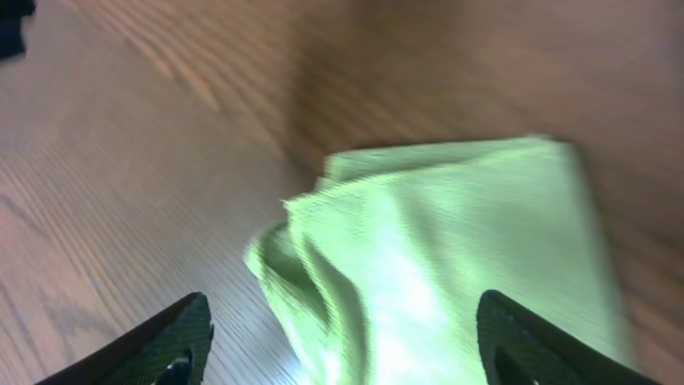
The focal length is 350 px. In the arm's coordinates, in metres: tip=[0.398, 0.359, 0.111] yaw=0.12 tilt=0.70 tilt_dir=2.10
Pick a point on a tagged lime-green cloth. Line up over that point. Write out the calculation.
Tagged lime-green cloth: at (378, 247)
Where the gripper would land: (392, 294)
Error right in the picture: about -0.005 m
Error up in the picture: about 0.023 m
Picture right, in the arm's axes = (cos(yaw), sin(yaw)) = (cos(0.12), sin(0.12)) = (0.993, 0.120)
Picture up, in the arm's axes = (-sin(yaw), cos(yaw)) = (-0.120, 0.993)
Move = error right * picture right + error up * picture up = -0.005 * (0.993, 0.120) + 0.023 * (-0.120, 0.993) = (-0.008, 0.022) m
Target = tip + move = (0.398, 0.359) + (-0.008, 0.022) = (0.390, 0.381) m
Distance to move = sqrt((-0.008)^2 + 0.022^2) = 0.023 m
Lined up to begin with (within 0.02 m)? 0.023 >= 0.02, so no
